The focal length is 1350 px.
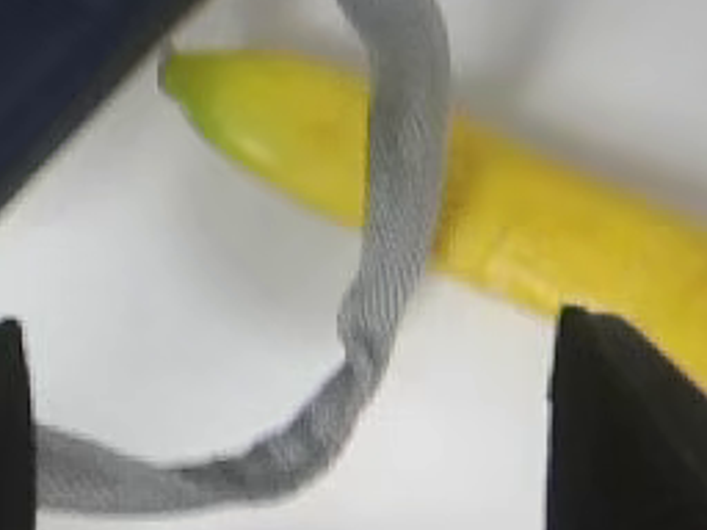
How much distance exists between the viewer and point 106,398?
402 millimetres

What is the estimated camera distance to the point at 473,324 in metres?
0.396

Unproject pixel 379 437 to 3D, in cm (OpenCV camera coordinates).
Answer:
(0.7, 4.9, 39.7)

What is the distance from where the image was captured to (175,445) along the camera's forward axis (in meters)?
0.402

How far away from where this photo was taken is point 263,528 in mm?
398

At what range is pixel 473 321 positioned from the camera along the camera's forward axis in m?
0.396

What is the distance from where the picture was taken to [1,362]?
0.108 m

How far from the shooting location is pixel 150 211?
399 millimetres

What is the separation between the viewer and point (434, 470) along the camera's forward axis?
15.54 inches

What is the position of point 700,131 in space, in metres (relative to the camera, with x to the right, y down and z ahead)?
(0.098, -0.038, 0.386)

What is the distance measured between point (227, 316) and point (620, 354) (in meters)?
0.291

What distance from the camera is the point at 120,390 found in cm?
40.1

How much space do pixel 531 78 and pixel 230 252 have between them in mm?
101

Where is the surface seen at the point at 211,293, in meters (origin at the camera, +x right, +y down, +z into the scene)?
(-0.042, 0.008, 0.398)
